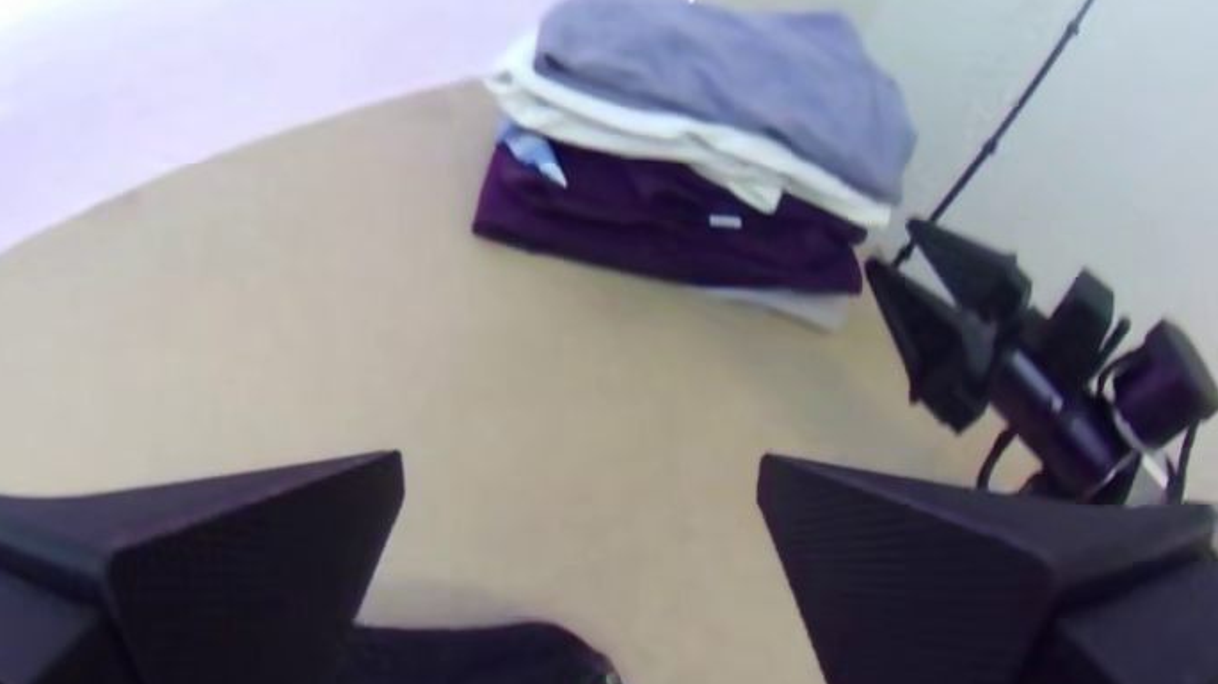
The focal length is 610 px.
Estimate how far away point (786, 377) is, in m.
0.462
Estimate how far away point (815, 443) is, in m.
0.429
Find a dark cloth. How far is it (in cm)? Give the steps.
Location: (641, 217)
Edge pixels: (662, 278), (684, 165)
Span in pixels = √((684 - 662)² + (278 - 165)²) = 115 px
True span ≈ 9.1 cm
Depth = focal length · true span / span in pixels = 610 · 9.1 / 115 = 48.3 cm
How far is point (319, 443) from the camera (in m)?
0.333
